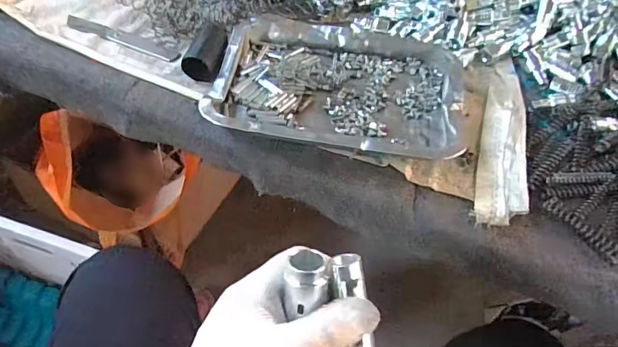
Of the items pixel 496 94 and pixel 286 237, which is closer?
pixel 496 94

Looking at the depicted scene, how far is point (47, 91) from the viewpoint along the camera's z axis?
0.529 meters

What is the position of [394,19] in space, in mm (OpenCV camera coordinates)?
(110, -197, 585)

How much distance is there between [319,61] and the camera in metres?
0.521

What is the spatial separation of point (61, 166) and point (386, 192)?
1.814 ft

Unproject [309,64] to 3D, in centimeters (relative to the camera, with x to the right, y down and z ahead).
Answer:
(0.0, -12.2, 51.0)

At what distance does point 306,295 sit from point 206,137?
268mm

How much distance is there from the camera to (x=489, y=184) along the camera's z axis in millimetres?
429

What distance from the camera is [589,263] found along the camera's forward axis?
0.386 metres

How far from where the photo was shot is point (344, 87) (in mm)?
496

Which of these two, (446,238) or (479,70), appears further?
(479,70)

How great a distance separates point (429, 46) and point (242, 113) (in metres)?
0.238

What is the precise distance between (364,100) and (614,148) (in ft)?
0.834

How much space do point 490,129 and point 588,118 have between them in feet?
0.324

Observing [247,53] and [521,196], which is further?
[247,53]

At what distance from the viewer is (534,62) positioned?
54.9 centimetres

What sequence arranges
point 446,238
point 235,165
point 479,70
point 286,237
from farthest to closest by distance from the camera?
point 286,237 > point 479,70 > point 235,165 > point 446,238

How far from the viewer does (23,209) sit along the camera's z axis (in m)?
1.004

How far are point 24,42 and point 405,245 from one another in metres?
0.478

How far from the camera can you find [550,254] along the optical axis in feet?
1.280

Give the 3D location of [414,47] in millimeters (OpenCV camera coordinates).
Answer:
(125, -149, 538)

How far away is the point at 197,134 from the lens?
0.465m

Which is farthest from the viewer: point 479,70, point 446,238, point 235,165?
point 479,70
